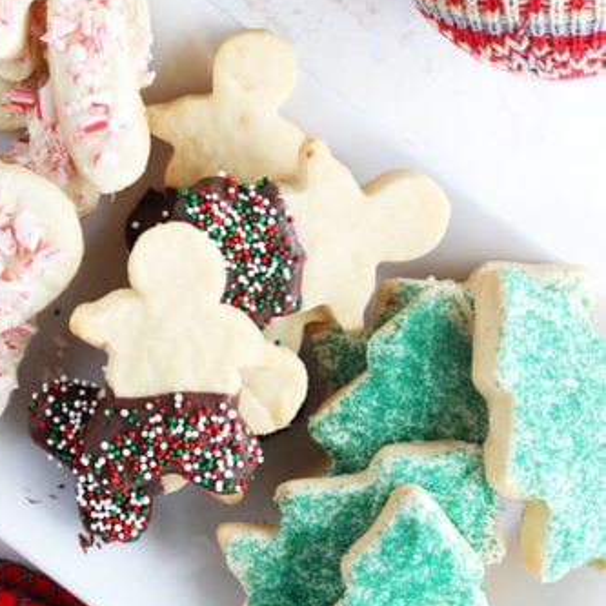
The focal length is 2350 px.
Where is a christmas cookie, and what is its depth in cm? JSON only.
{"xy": [164, 390], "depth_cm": 59.2}
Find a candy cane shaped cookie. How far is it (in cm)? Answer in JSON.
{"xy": [62, 48], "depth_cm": 58.6}
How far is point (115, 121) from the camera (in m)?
0.585
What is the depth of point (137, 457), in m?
0.594
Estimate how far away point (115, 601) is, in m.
0.624
